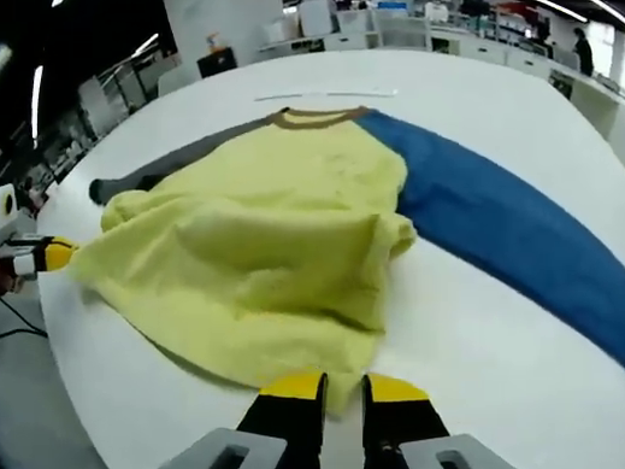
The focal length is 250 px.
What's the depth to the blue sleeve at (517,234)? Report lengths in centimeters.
About 14.7 centimeters
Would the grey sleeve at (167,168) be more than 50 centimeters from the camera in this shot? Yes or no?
No
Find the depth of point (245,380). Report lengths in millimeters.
About 127 millimeters
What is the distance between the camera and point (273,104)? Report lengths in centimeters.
About 42.4 centimeters
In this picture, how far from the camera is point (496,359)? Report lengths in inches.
About 4.1 inches
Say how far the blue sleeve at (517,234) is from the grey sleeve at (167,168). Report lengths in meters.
About 0.441 meters
